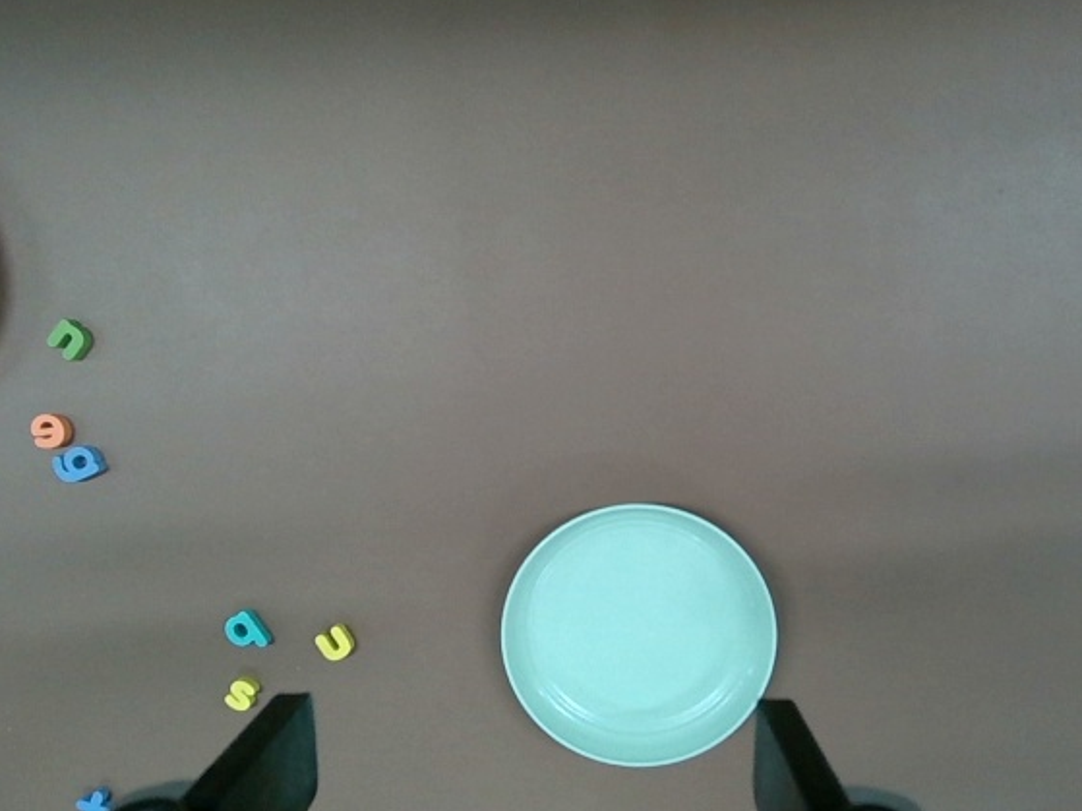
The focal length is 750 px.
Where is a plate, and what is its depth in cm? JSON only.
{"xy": [639, 614], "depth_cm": 55.8}
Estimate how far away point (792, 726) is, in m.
0.132
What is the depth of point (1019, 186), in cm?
50.8
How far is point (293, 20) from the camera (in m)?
0.515
